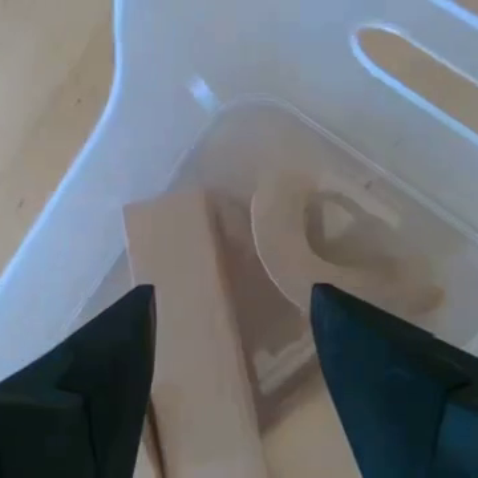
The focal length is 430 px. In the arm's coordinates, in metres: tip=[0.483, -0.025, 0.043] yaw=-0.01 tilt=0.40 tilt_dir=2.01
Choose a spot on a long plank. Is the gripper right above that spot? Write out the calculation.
Long plank: pixel (187, 331)
Spot straight below the gripper: (245, 289)
Offset right in the image ≈ -0.017 m
Offset up in the image ≈ -0.012 m
Image right, in the arm's axes = (cos(yaw), sin(yaw)) = (cos(-0.01), sin(-0.01)) = (1.000, -0.010)
Image up, in the arm's axes = (-sin(yaw), cos(yaw)) = (0.010, 1.000)
Move = offset right * image right + offset up * image up = -0.017 * (1.000, -0.010) + (-0.012) * (0.010, 1.000) = (-0.017, -0.012) m
Target = tip + move = (0.483, -0.025) + (-0.017, -0.012) = (0.466, -0.037) m
Length of the move = sqrt((-0.017)^2 + (-0.012)^2) = 0.021 m
Lined up (within 0.02 m)? 0.021 >= 0.02, so no
